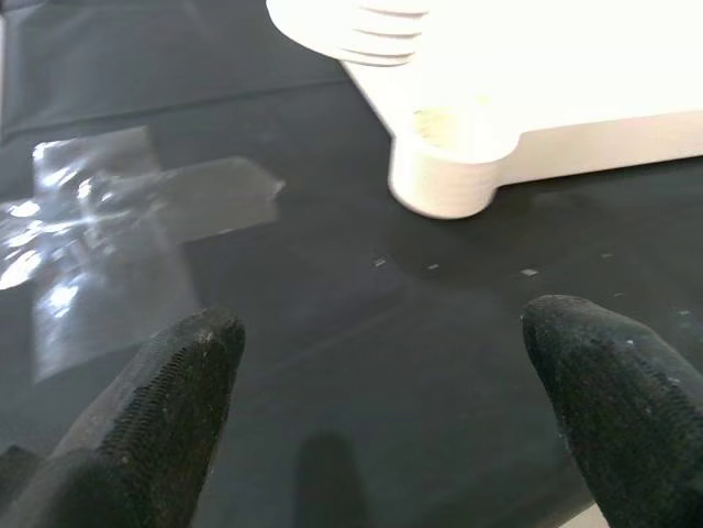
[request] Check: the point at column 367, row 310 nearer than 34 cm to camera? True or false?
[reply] True
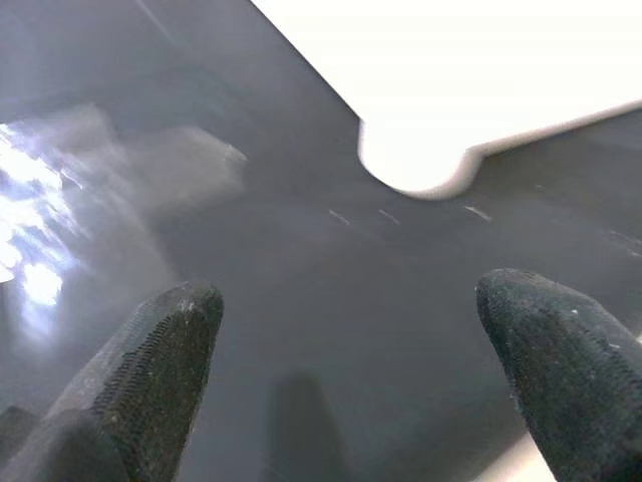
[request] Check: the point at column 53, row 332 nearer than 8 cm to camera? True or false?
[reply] False
